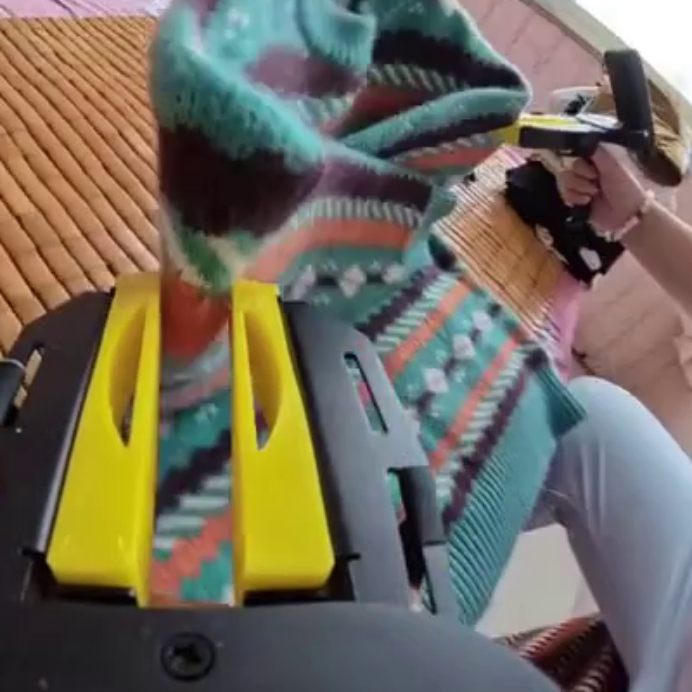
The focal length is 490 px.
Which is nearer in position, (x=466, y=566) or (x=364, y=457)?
(x=364, y=457)

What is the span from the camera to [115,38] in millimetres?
591

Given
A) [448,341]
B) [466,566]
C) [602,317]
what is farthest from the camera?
[602,317]

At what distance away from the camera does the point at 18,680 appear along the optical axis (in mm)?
40

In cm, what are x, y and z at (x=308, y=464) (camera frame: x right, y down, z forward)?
(-0.6, 2.0, 8.1)

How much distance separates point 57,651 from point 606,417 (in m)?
0.692

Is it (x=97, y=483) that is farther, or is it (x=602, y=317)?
(x=602, y=317)

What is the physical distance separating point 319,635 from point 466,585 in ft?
1.248

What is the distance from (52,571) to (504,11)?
2.003 meters

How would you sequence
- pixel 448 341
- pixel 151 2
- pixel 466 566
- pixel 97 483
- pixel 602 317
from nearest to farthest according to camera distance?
pixel 97 483 < pixel 466 566 < pixel 448 341 < pixel 151 2 < pixel 602 317

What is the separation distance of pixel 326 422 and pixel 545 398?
22.21 inches

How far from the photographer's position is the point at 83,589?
5.9 centimetres

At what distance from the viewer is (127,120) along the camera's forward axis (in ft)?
1.595

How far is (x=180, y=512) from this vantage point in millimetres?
278

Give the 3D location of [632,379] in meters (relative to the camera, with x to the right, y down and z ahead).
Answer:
(1.259, 0.175, 2.018)

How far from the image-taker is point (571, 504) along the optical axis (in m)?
0.596

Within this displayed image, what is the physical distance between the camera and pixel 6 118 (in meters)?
0.382

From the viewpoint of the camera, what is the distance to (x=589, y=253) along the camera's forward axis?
37.21 inches

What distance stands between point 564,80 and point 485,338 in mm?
1484

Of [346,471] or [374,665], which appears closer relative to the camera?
[374,665]

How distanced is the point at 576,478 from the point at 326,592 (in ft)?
2.045

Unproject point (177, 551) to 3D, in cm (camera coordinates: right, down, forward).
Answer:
(-9.2, 12.3, 26.5)

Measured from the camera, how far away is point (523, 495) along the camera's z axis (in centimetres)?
49.0
